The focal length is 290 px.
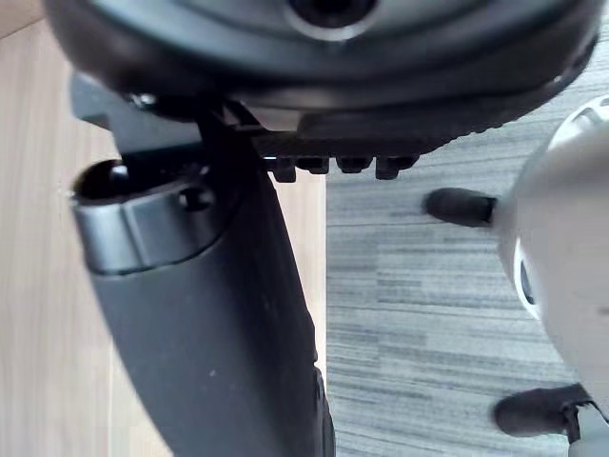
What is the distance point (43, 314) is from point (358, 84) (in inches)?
14.91

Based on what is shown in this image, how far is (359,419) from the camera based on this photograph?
0.640m

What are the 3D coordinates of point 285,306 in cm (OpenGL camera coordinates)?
(-0.5, -1.5, -6.0)

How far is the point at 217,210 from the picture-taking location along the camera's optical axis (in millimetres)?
46

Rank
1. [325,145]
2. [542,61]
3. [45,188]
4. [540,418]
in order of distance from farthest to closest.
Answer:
[540,418] > [45,188] > [325,145] > [542,61]

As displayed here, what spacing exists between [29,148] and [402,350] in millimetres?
678

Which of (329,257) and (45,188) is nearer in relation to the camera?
(45,188)

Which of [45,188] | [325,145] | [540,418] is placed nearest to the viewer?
[325,145]

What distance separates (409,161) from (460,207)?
0.539 meters

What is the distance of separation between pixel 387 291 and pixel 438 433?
29.2 centimetres

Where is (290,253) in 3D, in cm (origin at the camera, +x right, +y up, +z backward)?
(-0.5, -0.5, -7.2)

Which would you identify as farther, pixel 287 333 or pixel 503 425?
pixel 503 425

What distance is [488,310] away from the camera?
56.3 cm

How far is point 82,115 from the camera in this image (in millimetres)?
53

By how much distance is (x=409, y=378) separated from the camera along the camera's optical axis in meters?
0.608

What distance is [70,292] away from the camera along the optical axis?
275mm

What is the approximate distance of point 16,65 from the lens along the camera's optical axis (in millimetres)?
321

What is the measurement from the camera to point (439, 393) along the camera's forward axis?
585 millimetres

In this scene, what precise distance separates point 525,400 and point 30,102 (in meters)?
0.859

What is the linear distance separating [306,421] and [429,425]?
67.1cm

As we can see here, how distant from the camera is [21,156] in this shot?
1.011ft

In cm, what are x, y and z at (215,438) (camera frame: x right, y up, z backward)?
(-2.0, -4.3, -6.2)

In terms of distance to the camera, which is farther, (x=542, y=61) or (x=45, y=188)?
(x=45, y=188)
